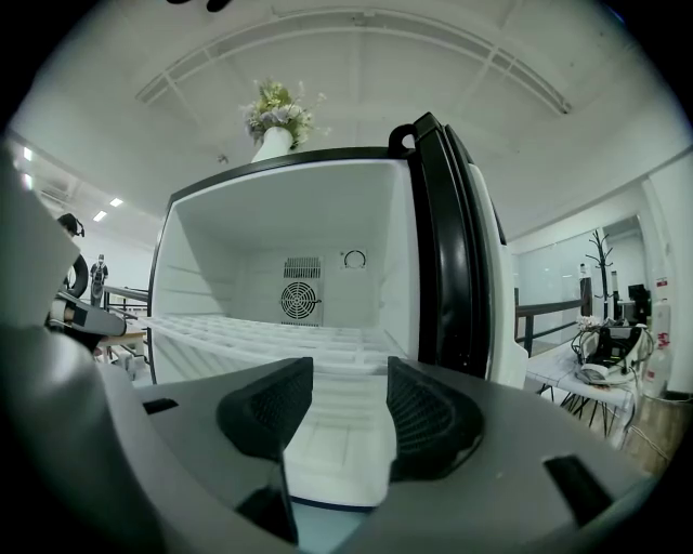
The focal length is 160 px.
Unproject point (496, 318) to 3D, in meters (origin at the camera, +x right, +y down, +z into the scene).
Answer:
(0.104, 0.028, 0.089)

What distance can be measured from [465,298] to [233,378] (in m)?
0.131

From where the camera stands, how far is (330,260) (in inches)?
13.80

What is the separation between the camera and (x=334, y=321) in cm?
33.0

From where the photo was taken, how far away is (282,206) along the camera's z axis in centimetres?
21.9

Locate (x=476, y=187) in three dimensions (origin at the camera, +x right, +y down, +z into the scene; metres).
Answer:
(0.107, -0.076, 0.104)

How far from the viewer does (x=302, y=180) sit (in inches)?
6.83

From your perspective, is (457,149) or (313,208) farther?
(313,208)

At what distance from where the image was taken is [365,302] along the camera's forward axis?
0.329 metres

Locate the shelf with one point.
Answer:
[261, 337]

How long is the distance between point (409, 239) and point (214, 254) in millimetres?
366

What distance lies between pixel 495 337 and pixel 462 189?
10.6 centimetres

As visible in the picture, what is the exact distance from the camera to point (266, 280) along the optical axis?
0.359 meters

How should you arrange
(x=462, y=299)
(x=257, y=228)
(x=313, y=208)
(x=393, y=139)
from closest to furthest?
(x=462, y=299), (x=393, y=139), (x=313, y=208), (x=257, y=228)

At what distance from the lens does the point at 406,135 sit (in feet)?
0.441

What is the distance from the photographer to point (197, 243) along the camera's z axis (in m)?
0.243

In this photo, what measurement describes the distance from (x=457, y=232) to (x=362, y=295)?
24.8 centimetres

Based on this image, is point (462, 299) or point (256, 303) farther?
point (256, 303)
